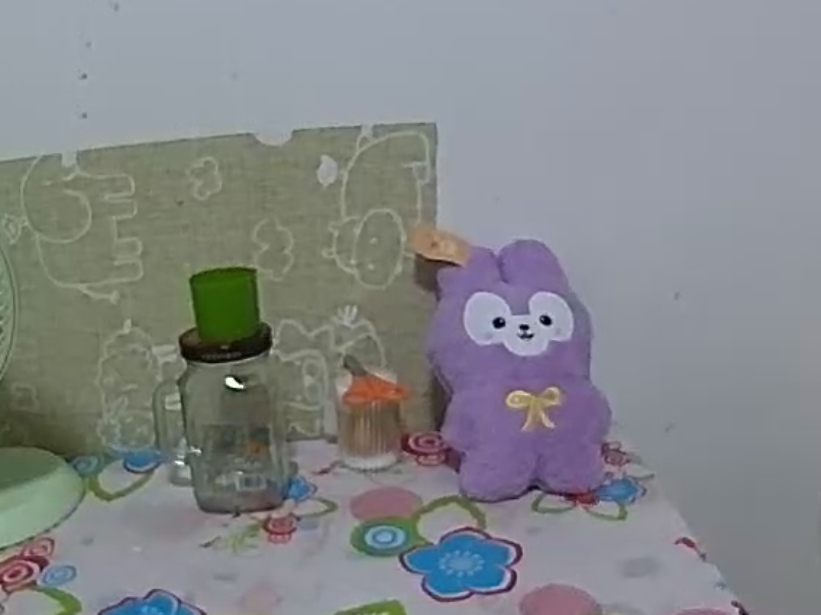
1. Swinging the camera right or left: which one points it more at the green board seen at [215, 277]?
left
2. To hold on to the part of the green board seen at [215, 277] with a single half-width crop, which side should I cut away, right or left?
right
